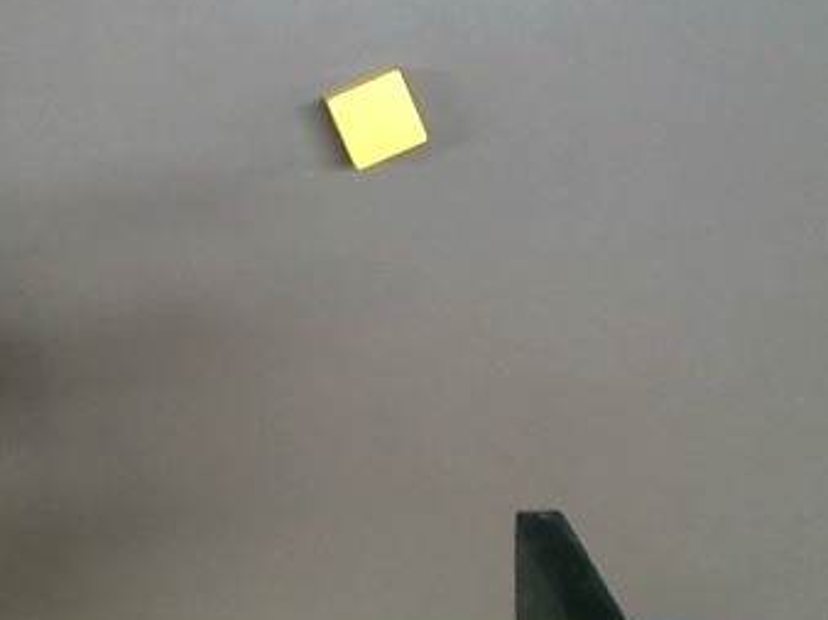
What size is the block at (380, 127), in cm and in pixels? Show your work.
Physical size ≈ 5.1 cm
Edges: (361, 82), (392, 154)
Size in pixels = √((392 − 361)² + (154 − 82)²) = 78 px
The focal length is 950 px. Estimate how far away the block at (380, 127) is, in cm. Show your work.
Distance = focal length × physical size ÷ size in pixels = 950 × 5.1 ÷ 78 = 62.1 cm
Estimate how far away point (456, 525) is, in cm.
70.2
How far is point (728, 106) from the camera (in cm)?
65.6
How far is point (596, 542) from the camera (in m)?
0.71
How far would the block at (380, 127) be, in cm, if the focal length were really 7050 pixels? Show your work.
Distance = focal length × physical size ÷ size in pixels = 7050 × 5.1 ÷ 78 = 461.0 cm
